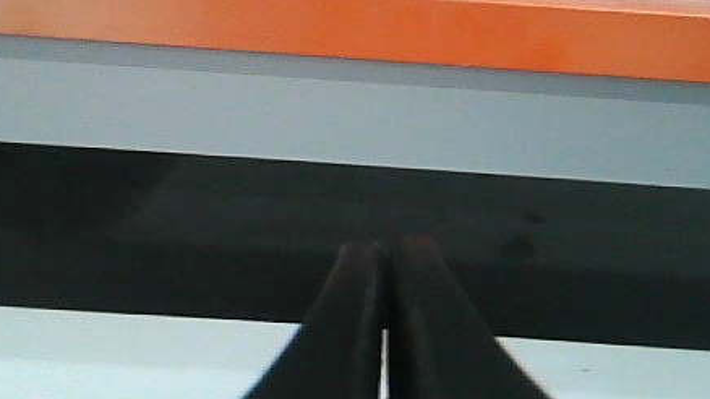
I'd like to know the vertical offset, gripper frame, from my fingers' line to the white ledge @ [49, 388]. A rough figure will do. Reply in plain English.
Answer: About 10 centimetres down.
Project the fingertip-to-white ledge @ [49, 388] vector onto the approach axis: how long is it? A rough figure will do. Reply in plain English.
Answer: Close to 10 centimetres.
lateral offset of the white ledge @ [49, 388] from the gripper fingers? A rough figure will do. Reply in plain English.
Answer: Just about 10 centimetres to the left.
